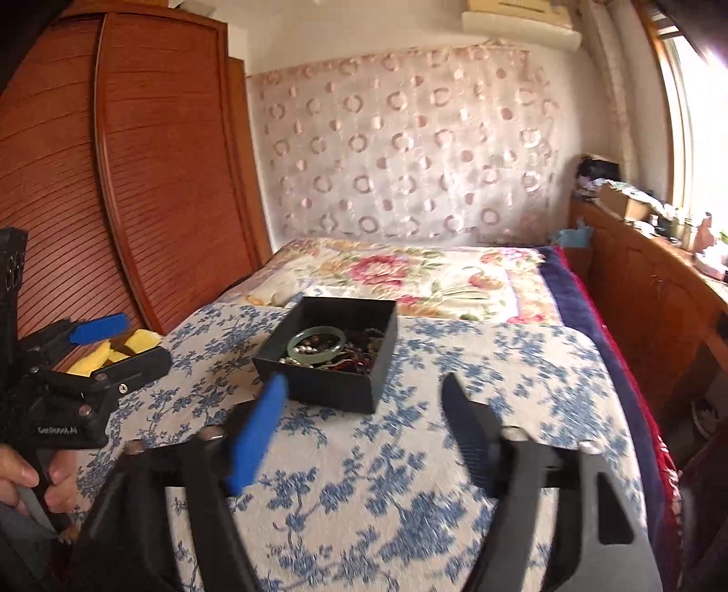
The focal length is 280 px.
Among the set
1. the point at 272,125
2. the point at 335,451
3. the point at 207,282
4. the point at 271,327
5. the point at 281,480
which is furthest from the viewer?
the point at 272,125

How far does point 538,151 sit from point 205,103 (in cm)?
206.6

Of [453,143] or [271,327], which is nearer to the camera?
[271,327]

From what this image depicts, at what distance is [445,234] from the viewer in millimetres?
2043

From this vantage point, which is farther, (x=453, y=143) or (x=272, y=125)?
(x=272, y=125)

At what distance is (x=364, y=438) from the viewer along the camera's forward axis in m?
0.24

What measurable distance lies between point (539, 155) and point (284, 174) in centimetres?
200.0

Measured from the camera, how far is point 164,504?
0.05 metres

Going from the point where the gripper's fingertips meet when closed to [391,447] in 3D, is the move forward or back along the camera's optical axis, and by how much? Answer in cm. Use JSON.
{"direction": "forward", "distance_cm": 10.1}

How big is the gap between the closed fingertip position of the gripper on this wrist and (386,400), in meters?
0.16

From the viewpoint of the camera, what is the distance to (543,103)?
4.160ft

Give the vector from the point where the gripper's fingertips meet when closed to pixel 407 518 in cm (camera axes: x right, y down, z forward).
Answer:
(3.4, 12.6, 4.1)

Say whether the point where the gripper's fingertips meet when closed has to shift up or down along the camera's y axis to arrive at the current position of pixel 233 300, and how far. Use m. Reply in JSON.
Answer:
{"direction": "up", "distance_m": 0.062}

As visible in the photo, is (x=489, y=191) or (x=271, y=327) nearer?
(x=271, y=327)

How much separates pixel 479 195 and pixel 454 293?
1224 millimetres

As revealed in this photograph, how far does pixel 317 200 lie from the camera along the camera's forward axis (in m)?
2.14

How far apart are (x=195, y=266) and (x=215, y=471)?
1.19 meters

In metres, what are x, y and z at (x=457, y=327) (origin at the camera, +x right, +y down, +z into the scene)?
(0.129, 0.027, 0.368)

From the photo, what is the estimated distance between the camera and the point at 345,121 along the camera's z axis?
1.75 meters

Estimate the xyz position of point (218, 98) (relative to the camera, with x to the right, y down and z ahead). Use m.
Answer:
(-0.688, -0.996, 0.924)

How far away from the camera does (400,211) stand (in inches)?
80.18

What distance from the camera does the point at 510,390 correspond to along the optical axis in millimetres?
263

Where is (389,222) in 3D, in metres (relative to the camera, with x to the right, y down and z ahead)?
(0.208, -0.661, 2.106)

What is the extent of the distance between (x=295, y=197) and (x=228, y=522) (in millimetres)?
2391

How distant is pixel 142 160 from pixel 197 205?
0.35m

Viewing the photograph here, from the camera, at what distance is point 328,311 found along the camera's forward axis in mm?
366

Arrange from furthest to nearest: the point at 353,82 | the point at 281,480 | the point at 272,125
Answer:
the point at 272,125 > the point at 353,82 > the point at 281,480
